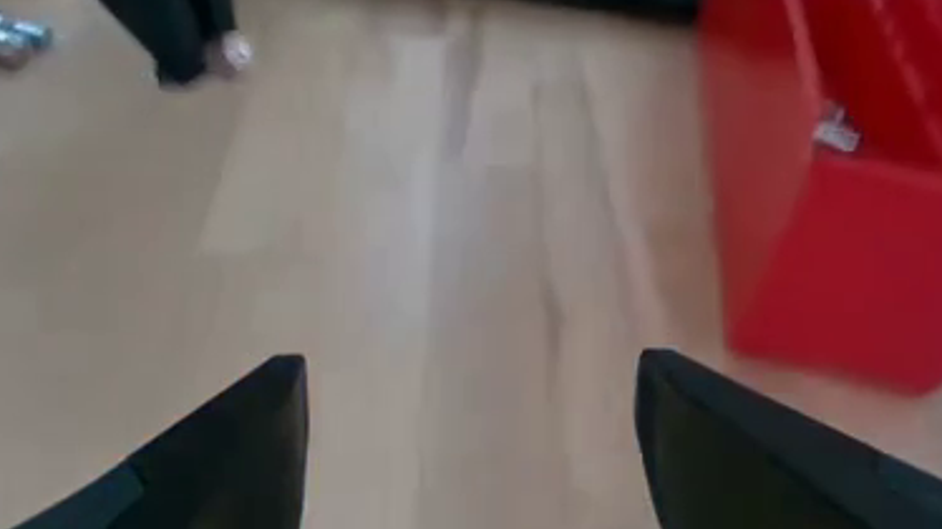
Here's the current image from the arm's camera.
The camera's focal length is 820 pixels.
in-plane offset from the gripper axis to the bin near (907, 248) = right: 6.1 in, then down: 1.3 in
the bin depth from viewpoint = 10.4 in
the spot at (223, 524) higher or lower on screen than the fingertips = lower
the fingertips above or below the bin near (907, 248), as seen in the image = below
